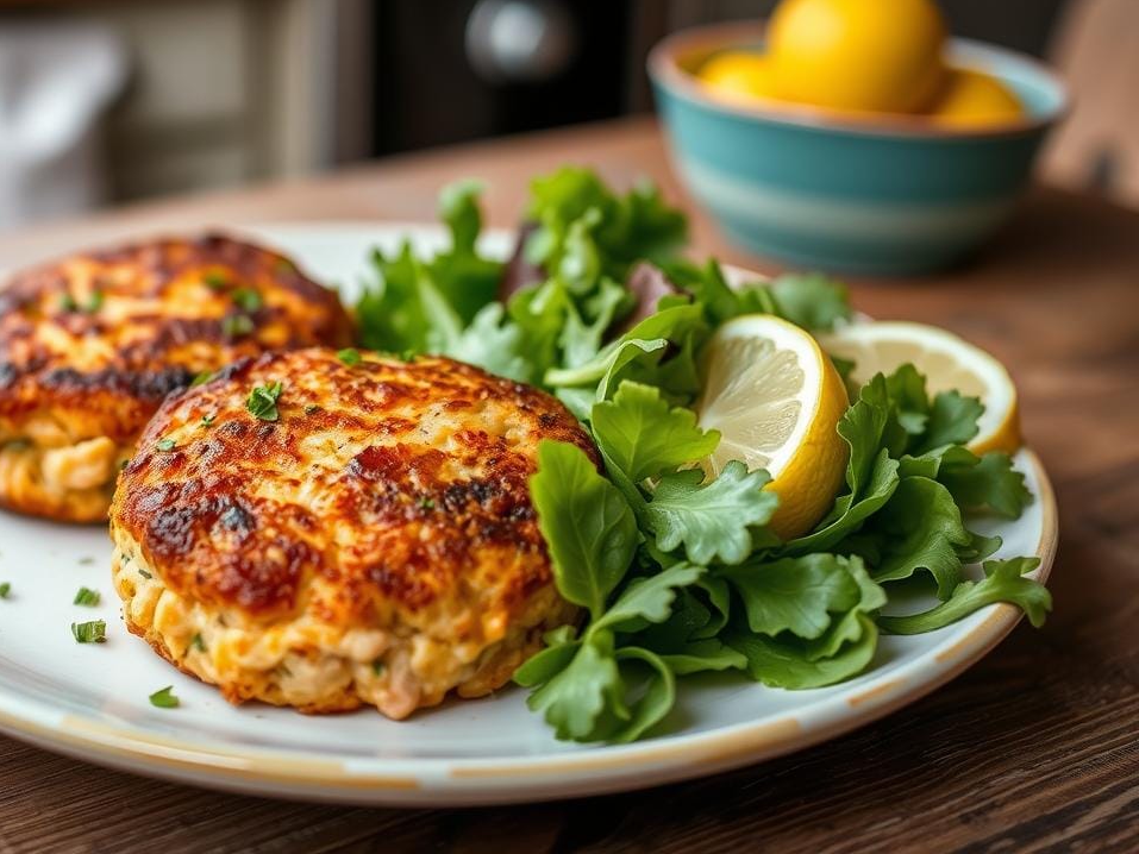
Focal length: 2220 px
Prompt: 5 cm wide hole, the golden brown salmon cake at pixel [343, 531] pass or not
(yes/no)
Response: no

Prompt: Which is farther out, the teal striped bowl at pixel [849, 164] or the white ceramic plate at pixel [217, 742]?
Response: the teal striped bowl

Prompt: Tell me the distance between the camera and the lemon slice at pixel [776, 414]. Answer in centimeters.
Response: 49.4 cm

